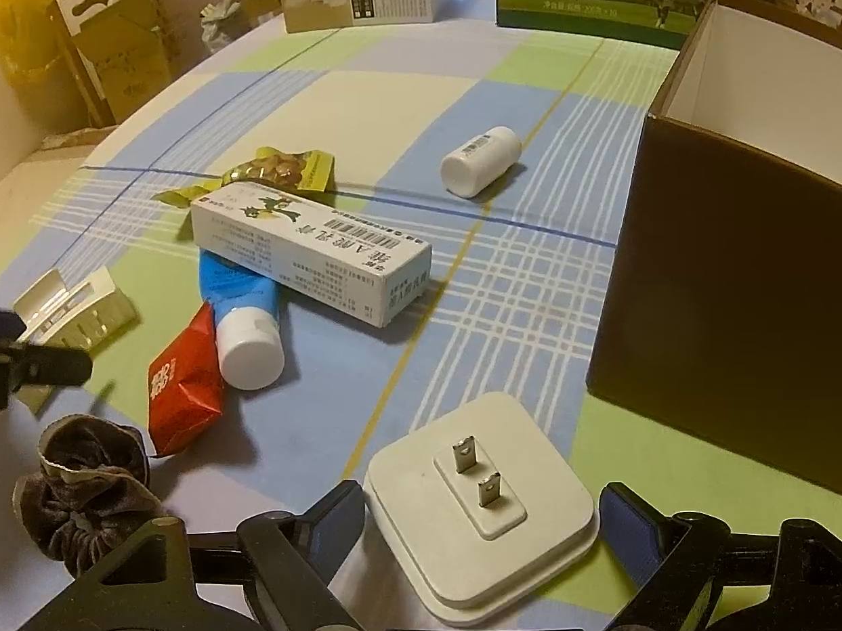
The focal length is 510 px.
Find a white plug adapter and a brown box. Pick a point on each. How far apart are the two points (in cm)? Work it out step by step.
White plug adapter: pixel (471, 548), depth ≈ 12.5 cm
Brown box: pixel (817, 285), depth ≈ 11.1 cm
Difference across the image ≈ 11.4 cm
Depth difference = 12.5 − 11.1 = 1.4 cm
Straight-line distance = √(difference across the image² + depth difference²) = √(11.4² + 1.4²) = 11.5 cm
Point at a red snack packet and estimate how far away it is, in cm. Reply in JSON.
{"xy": [185, 376], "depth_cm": 17.2}
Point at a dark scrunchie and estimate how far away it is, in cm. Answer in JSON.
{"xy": [87, 499], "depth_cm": 13.3}
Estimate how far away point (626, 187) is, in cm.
28.1
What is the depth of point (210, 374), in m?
0.18
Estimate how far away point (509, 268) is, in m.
0.24
